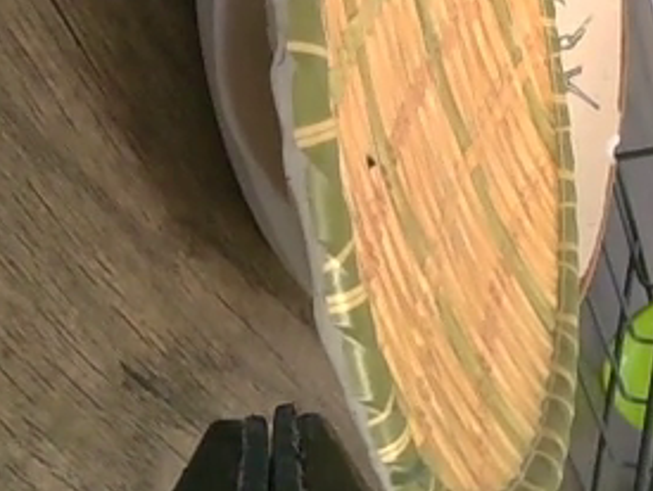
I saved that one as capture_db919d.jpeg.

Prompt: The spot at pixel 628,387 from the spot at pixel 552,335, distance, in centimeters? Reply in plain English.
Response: I get 22.2 centimetres.

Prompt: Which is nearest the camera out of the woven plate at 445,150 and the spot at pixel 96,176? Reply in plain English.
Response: The closer one is the spot at pixel 96,176.

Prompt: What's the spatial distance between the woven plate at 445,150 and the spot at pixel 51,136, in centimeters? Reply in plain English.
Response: Straight line: 9.1 centimetres.

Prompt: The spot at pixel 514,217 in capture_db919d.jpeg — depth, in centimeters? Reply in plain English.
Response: Depth: 24.0 centimetres.

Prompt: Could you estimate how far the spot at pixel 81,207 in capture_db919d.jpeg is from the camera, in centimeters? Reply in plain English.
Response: Maybe 16.2 centimetres.

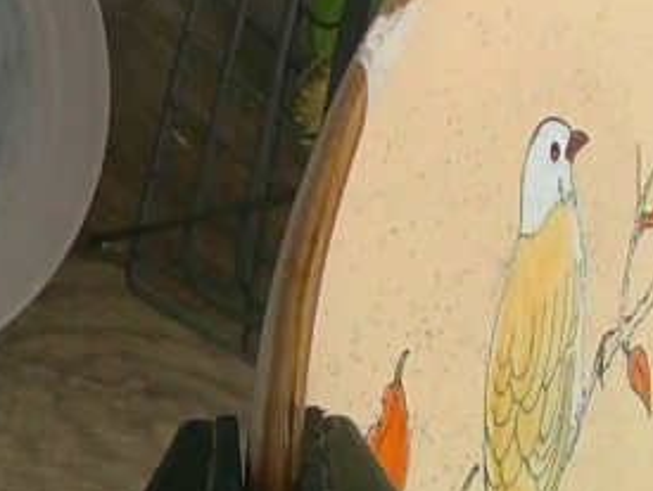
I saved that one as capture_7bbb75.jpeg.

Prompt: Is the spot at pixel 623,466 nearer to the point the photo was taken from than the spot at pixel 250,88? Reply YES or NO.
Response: YES

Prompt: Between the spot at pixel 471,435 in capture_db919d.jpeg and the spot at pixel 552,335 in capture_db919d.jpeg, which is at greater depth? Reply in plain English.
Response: The spot at pixel 552,335 in capture_db919d.jpeg, it's more distant.

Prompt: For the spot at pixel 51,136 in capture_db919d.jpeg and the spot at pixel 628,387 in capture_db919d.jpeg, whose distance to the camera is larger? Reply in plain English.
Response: The spot at pixel 628,387 in capture_db919d.jpeg.

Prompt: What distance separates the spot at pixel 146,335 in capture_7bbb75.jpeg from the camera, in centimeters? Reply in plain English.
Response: The spot at pixel 146,335 in capture_7bbb75.jpeg sits about 33.1 centimetres away.

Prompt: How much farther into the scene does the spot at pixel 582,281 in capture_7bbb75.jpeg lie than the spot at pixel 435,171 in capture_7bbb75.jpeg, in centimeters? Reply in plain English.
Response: 4.7 centimetres, approximately.

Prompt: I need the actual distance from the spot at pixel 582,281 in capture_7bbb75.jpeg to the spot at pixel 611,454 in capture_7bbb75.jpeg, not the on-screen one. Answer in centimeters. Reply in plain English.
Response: About 4.1 centimetres.

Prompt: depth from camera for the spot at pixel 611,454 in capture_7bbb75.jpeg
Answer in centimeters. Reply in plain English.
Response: The camera is 19.3 centimetres from the spot at pixel 611,454 in capture_7bbb75.jpeg.

